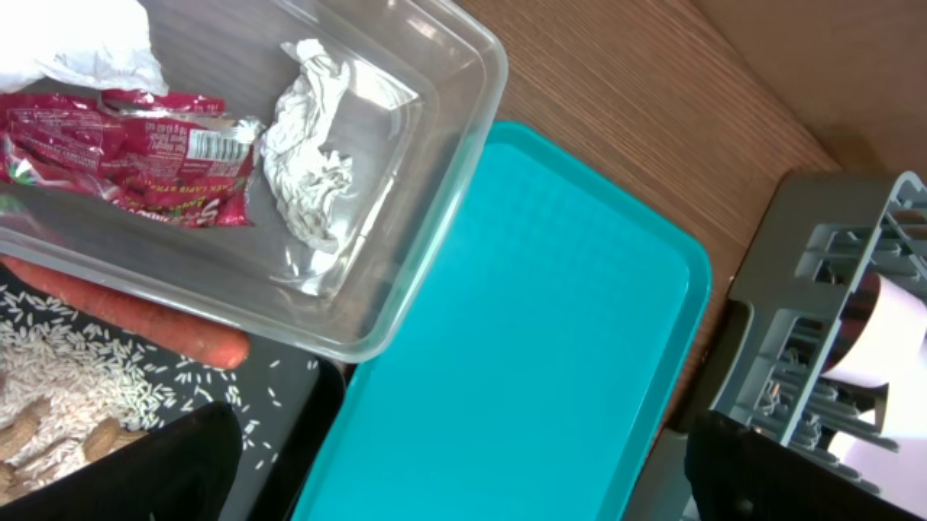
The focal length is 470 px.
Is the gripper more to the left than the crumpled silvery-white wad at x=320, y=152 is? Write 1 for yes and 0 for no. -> 0
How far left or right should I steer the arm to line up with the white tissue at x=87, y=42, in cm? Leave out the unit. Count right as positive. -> -19
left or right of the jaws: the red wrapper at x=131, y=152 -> left
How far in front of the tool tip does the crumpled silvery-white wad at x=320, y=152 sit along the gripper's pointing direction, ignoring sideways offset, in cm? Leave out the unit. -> 22
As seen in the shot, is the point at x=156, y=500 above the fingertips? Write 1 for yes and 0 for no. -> 0
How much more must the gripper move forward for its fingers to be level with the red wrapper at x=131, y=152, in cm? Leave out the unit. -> 18
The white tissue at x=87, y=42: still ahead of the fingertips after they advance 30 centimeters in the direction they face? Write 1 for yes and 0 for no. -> 0
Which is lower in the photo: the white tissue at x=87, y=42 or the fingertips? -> the fingertips
